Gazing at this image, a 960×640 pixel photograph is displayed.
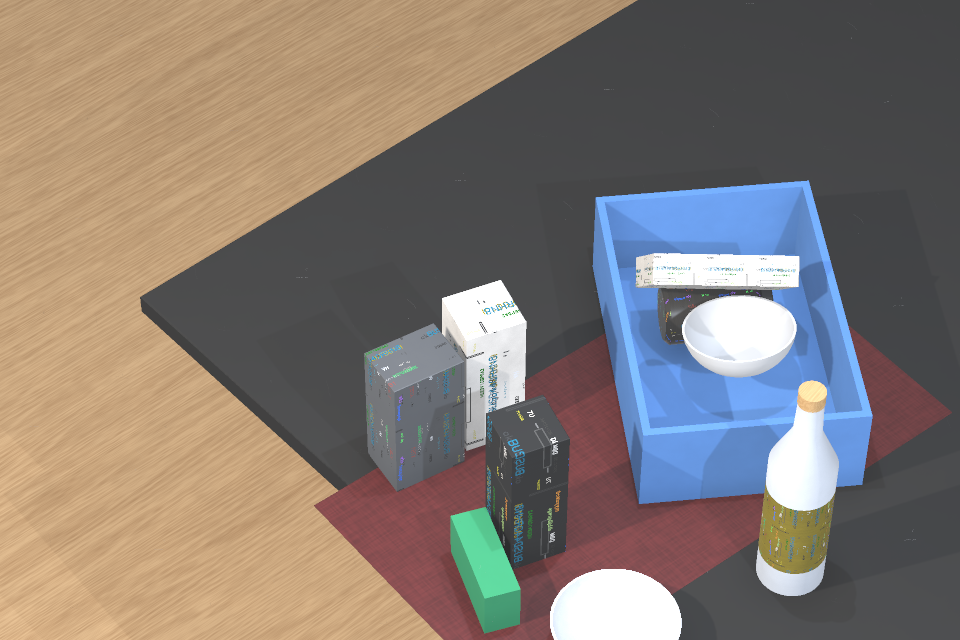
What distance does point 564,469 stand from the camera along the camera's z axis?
3.204m

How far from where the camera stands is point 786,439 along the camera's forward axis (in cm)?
313.2

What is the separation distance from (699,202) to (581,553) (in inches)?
19.31

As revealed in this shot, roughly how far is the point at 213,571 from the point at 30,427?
0.391 meters

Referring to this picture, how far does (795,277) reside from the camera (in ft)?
11.158

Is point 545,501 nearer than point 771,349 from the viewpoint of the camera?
Yes

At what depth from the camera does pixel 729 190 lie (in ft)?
11.609

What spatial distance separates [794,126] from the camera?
12.435ft

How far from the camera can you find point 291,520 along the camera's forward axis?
4192 millimetres

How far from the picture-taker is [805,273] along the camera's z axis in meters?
3.569

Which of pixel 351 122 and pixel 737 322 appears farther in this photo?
pixel 351 122

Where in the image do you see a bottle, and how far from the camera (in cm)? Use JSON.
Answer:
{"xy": [798, 500], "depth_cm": 314.9}

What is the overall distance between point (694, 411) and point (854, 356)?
0.212m

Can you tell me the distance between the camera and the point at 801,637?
323.2cm

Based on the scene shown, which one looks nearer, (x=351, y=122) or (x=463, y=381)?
(x=463, y=381)

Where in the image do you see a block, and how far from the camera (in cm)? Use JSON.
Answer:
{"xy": [485, 570], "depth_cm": 321.5}

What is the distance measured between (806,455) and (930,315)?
510 millimetres

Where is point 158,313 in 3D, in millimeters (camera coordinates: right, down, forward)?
(-390, -8, 3564)

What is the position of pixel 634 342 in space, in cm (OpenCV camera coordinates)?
(18.6, 2.7, 352.7)
